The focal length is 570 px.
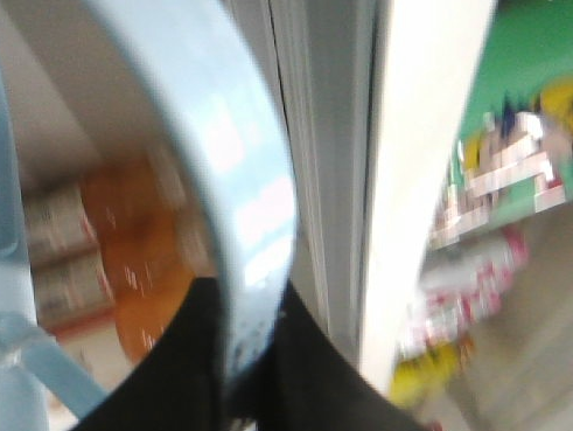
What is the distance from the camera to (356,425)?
2.79 inches

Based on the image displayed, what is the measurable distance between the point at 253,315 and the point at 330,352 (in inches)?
0.54

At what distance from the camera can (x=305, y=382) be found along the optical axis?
3.18 inches

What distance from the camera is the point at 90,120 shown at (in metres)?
0.594

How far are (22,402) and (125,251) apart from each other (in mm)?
376

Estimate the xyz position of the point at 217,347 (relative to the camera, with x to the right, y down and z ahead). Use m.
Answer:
(-0.010, 0.020, 0.088)

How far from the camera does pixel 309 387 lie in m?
0.080

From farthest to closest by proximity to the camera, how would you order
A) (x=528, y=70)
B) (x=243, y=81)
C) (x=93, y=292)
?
(x=93, y=292) → (x=528, y=70) → (x=243, y=81)

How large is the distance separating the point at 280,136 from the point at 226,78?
0.039 feet

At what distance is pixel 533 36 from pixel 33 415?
0.205 m

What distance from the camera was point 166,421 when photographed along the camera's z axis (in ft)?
0.227

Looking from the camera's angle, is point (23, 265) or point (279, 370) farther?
point (23, 265)

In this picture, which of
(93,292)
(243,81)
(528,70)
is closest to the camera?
(243,81)

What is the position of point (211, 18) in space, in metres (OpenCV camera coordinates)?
(-0.010, -0.026, 0.075)

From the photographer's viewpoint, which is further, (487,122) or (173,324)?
(487,122)

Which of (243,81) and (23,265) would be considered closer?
(243,81)

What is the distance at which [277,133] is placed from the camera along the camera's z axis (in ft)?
0.271

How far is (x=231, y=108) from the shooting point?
0.077m

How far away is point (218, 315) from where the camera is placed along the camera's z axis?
9.5cm

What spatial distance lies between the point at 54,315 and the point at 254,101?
1.647 feet

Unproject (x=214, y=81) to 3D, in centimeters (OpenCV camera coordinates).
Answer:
(-1.0, -1.8, 7.5)

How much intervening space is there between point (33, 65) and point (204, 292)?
1.598ft

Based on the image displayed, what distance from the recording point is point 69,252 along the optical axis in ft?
1.792
